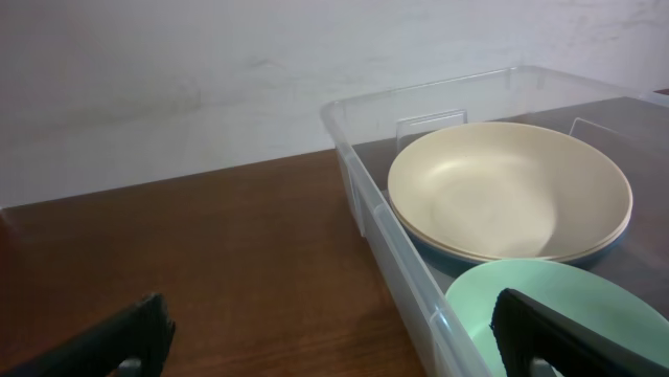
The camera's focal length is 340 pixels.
Compared with the fingertips, the white bowl at x=507, y=192 sits off to the side by 18.8 centimeters right.
Measured along the approach axis, the fingertips are short of the container at x=612, y=115 by 25.4 centimeters.
The approach depth from the fingertips to the white bowl at x=507, y=192 is about 25.9 centimeters.
